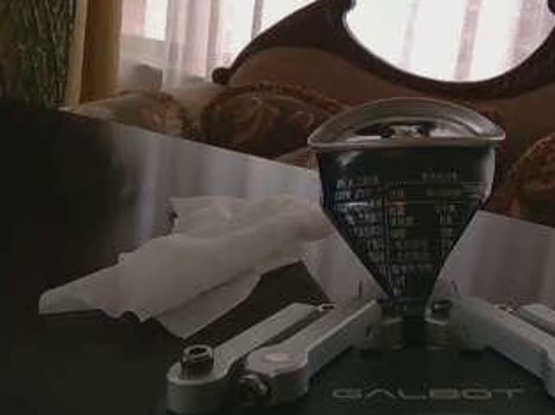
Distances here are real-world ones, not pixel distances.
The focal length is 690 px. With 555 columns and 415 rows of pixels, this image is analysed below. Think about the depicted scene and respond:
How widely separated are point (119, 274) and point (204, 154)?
8.96 inches

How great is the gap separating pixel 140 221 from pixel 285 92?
4.157 feet

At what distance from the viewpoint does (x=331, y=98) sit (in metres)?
1.68

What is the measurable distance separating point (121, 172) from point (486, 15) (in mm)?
1919

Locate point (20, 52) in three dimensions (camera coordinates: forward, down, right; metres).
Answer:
(2.165, -0.476, -0.773)

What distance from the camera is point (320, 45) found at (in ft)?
5.82

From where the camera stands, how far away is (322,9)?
1.77m

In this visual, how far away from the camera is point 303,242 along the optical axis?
0.35m

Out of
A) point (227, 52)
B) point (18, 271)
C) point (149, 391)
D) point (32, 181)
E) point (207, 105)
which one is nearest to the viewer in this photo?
point (149, 391)

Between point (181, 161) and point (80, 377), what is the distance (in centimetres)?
26.0

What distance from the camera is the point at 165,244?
31.9 cm

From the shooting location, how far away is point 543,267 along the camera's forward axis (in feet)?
1.26

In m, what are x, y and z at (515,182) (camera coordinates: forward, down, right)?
(1.383, -0.049, 0.490)

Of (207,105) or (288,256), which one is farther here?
(207,105)

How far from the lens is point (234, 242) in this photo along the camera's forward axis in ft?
1.07

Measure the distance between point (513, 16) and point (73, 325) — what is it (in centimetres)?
208.3

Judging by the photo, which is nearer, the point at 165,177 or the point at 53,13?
the point at 165,177

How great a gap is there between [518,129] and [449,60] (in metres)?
0.82

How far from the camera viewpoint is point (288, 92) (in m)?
1.63

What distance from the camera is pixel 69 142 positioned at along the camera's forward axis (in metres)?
0.52

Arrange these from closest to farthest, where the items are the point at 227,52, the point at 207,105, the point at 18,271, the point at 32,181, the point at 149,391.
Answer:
the point at 149,391 < the point at 18,271 < the point at 32,181 < the point at 207,105 < the point at 227,52

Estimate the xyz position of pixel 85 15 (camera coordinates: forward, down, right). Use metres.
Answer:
(2.673, -0.736, -0.724)

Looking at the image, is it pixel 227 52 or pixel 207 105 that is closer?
pixel 207 105
